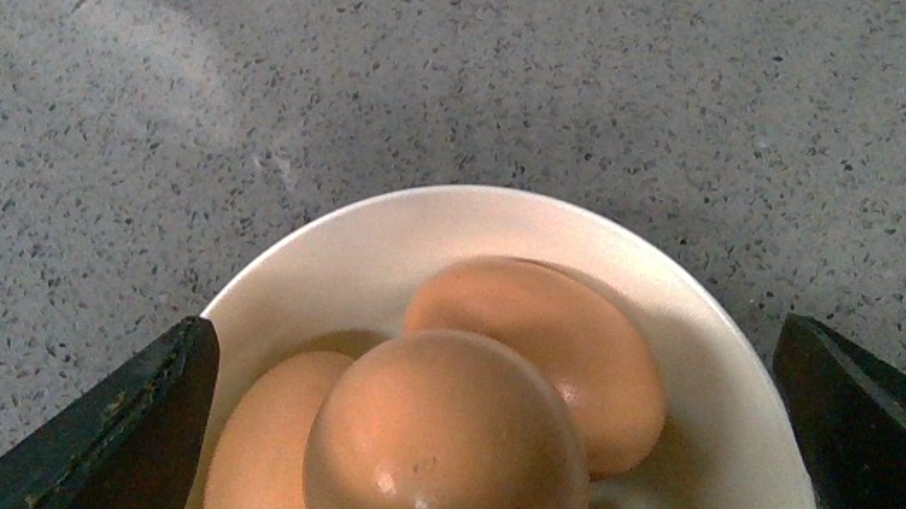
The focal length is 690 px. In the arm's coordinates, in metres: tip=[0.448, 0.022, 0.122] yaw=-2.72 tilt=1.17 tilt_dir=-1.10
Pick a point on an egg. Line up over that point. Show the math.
Egg: pixel (449, 480)
Going straight down, the gripper lands at: (483, 336)
Error right in the picture: about -0.005 m
Error up in the picture: about -0.021 m
Picture right, in the arm's axes = (cos(yaw), sin(yaw)) = (cos(-2.72), sin(-2.72)) = (-0.912, -0.409)
Picture up, in the arm's axes = (-sin(yaw), cos(yaw)) = (0.409, -0.912)
Move = error right * picture right + error up * picture up = -0.005 * (-0.912, -0.409) + (-0.021) * (0.409, -0.912) = (-0.004, 0.021) m
Target = tip + move = (0.448, 0.022) + (-0.004, 0.021) = (0.444, 0.043) m
Distance to move = sqrt((-0.004)^2 + 0.021^2) = 0.021 m
Already lined up (within 0.02 m)? 0.021 >= 0.02, so no
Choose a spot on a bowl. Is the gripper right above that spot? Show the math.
Bowl: pixel (349, 278)
Going straight down, the gripper lands at: (483, 336)
Error right in the picture: about -0.029 m
Error up in the picture: about 0.030 m
Picture right, in the arm's axes = (cos(yaw), sin(yaw)) = (cos(-2.72), sin(-2.72)) = (-0.912, -0.409)
Picture up, in the arm's axes = (-sin(yaw), cos(yaw)) = (0.409, -0.912)
Move = error right * picture right + error up * picture up = -0.029 * (-0.912, -0.409) + 0.030 * (0.409, -0.912) = (0.039, -0.015) m
Target = tip + move = (0.448, 0.022) + (0.039, -0.015) = (0.487, 0.007) m
Distance to move = sqrt(0.039^2 + (-0.015)^2) = 0.042 m
Lined up (within 0.02 m)? 0.042 >= 0.02, so no
